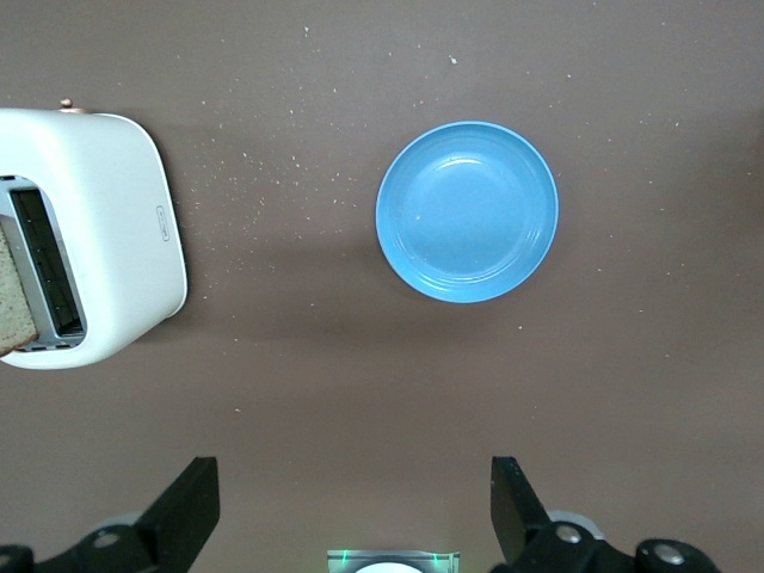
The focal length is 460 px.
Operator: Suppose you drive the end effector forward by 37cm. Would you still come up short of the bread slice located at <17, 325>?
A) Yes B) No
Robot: B) No
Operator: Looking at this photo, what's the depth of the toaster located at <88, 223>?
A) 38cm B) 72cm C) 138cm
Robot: A) 38cm
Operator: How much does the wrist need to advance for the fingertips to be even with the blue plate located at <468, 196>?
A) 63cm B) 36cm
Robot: B) 36cm
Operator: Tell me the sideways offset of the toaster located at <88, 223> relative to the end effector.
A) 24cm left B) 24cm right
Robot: A) 24cm left
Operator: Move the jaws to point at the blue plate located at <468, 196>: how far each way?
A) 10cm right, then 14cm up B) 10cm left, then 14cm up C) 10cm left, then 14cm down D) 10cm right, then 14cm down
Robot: A) 10cm right, then 14cm up
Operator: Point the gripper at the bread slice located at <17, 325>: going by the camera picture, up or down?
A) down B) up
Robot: B) up
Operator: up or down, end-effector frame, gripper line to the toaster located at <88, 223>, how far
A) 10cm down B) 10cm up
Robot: B) 10cm up
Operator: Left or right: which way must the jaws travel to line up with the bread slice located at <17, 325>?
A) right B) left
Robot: B) left
